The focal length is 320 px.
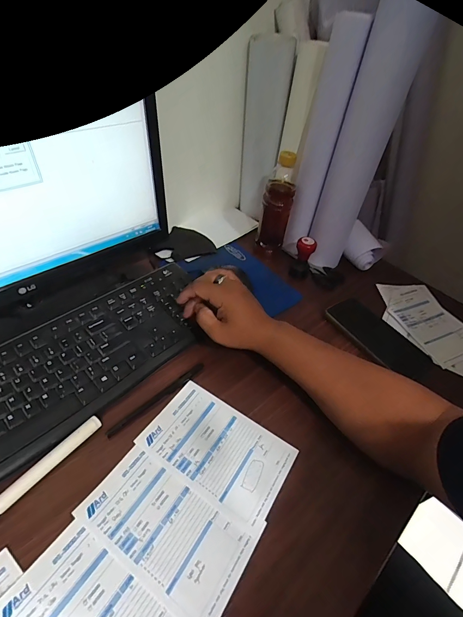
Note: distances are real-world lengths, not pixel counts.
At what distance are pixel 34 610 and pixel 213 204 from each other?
0.677 metres

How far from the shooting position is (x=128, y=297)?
0.495 m

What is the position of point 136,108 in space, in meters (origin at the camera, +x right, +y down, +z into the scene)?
(-0.116, -0.245, 0.399)

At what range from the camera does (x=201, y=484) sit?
1.147 ft

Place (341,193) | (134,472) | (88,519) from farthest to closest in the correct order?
(341,193), (134,472), (88,519)

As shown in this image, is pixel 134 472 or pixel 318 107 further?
pixel 318 107

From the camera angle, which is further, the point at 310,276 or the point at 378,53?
the point at 310,276

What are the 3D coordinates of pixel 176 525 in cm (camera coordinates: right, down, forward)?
(-5.5, 21.8, 32.2)

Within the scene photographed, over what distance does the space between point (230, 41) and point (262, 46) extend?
0.075 m

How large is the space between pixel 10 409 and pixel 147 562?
0.725 ft

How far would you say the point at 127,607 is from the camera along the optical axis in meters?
0.276

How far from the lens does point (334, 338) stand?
0.532 m

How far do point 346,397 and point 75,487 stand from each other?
31.3 centimetres

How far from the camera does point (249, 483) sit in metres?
0.354

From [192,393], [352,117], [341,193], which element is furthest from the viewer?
[341,193]

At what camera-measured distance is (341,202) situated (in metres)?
0.582

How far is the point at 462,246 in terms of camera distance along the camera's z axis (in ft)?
2.910

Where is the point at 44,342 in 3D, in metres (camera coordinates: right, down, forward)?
(-0.246, 0.045, 0.425)

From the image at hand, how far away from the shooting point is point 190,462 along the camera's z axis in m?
0.364

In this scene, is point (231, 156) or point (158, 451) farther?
point (231, 156)

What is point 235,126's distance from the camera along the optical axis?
0.652 m

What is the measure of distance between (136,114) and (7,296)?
29.5 cm

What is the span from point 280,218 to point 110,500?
509 millimetres
